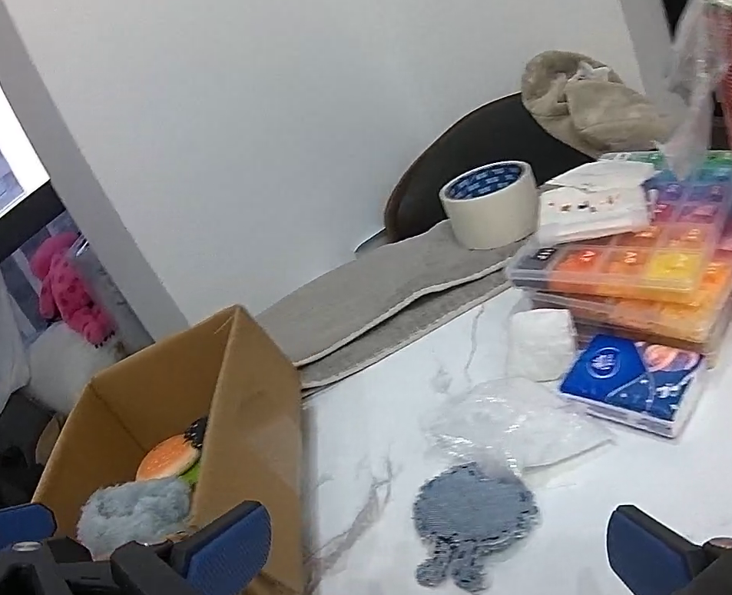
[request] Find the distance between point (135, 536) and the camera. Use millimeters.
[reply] About 270 mm
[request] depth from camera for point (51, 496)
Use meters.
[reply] About 0.319 m
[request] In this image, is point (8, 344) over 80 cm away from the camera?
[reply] Yep
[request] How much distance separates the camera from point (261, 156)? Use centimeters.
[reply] About 88.7 cm
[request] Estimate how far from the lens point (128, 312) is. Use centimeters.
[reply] About 144.4 cm
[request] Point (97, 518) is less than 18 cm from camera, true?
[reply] Nope
